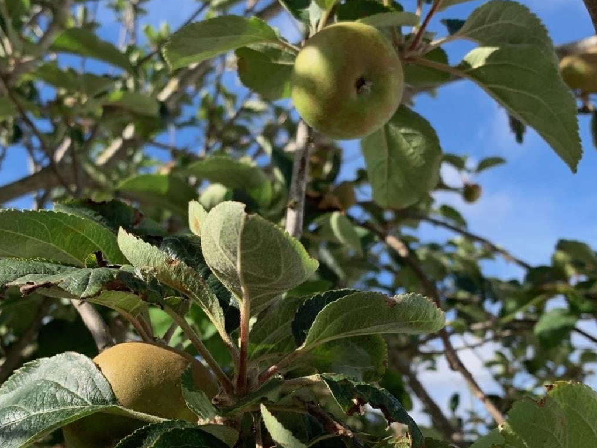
What is the distance between the camera and the bare twig @ (299, 180)?
Answer:
Approximately 0.444 metres.
How far does the green leaf with brown edge @ (21, 419) lie from the point of view of this shot?
Answer:
It's 0.319 metres away.
Judge whether the small green apple @ (347, 80) lies more than 0.25 metres away from the camera. Write 1 for yes and 0 for no.
Answer:
1
which one is more distant pixel (514, 440) or pixel (387, 192)
Answer:
Probably pixel (387, 192).
checking depth order, the unripe apple @ (135, 393) or pixel (411, 181) nearer the camera?
Answer:
Going with the unripe apple @ (135, 393).
If you measured straight from the small green apple @ (347, 80) to pixel (411, 181) with a ruler, what would you get?
Answer:
Just about 0.144 metres.
